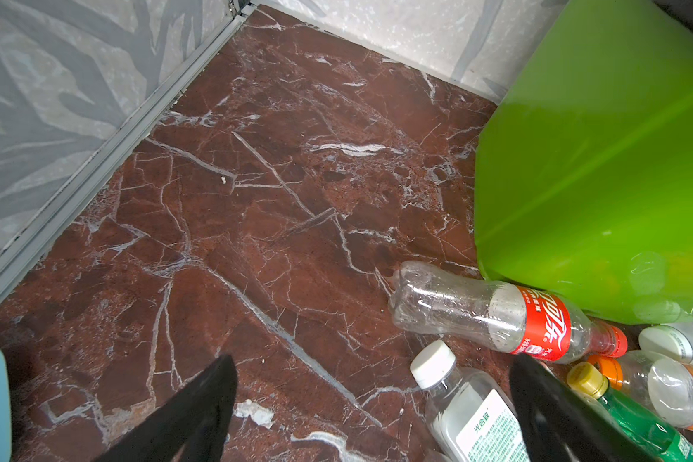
Q1. Which way must the camera pan, right or left, for the white-capped bottle at x=463, y=413 to arrive at the middle of the frame?
A1. Right

Q2. To drag a selection box from the center of the red-labelled cola bottle at x=493, y=318 to the center of the white-capped bottle at x=463, y=413 in top-origin pixel coordinates, would the y displacement be negative or positive?
A2. Positive

